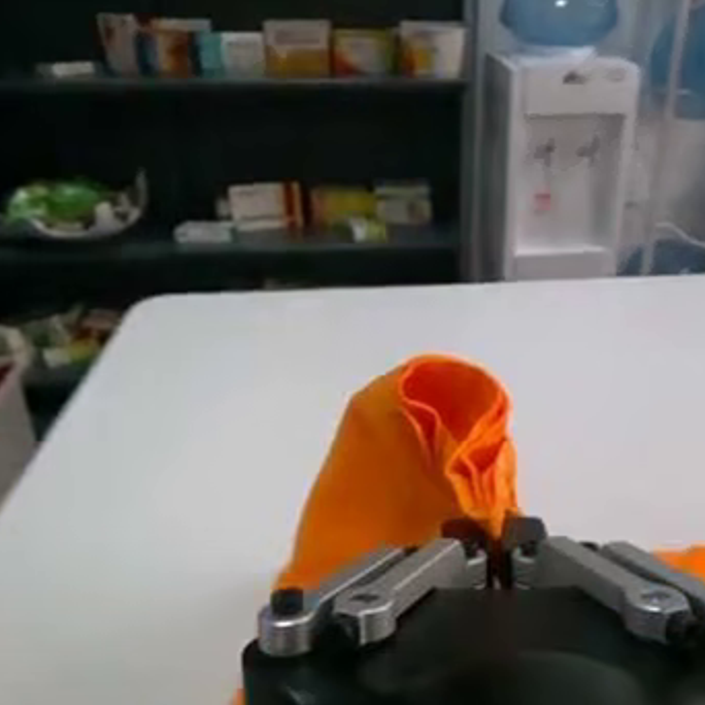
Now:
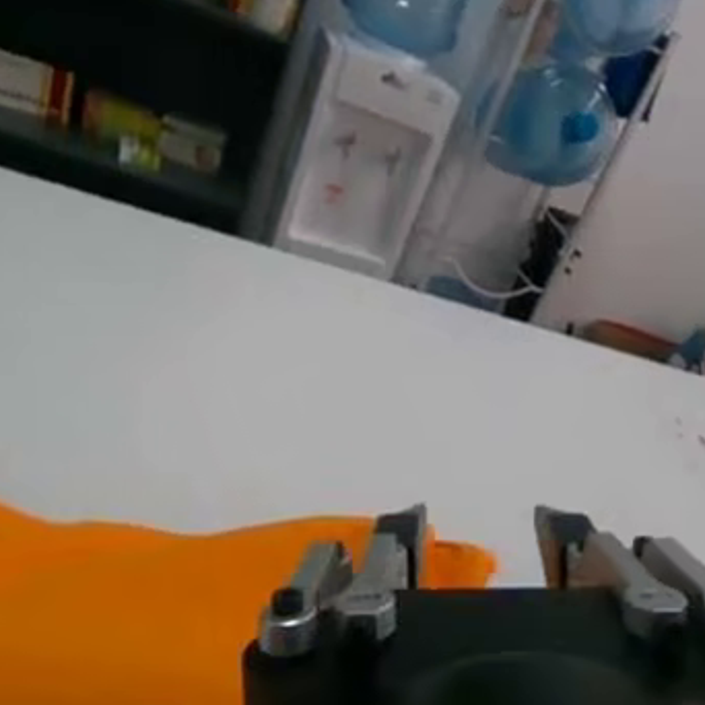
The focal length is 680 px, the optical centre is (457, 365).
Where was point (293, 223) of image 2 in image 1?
[516, 242]
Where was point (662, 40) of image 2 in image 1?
out of view
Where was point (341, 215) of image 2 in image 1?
[554, 220]
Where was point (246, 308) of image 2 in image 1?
[626, 337]
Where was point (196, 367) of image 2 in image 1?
[634, 400]
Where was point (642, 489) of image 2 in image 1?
out of view
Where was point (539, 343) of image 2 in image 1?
out of view
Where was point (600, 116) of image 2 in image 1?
out of view
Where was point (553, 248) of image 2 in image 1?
out of view
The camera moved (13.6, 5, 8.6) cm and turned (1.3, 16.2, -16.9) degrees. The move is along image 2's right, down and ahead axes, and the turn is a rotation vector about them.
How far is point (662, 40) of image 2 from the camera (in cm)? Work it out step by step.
Same point in image 1: out of view, so can't triangulate
Estimated depth ≈ 153.4 cm
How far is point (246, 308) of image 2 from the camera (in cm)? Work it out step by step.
Same point in image 1: (626, 337)
Lens distortion: small
Corrected for the turn = (626, 337) rotated by (-1.3, -16.2, 16.9) degrees = (432, 374)
Shift in x = 432 - 246 = 186 px
Pixels from centre = 432 - 457 = -25 px
Depth = (focal length × move right - pixels from centre × move ahead) / shift = (680 × 13.6 - (-25) × 8.6) / 186 = (9248 - (-215)) / 186 = 9463 / 186 = 50.9 cm
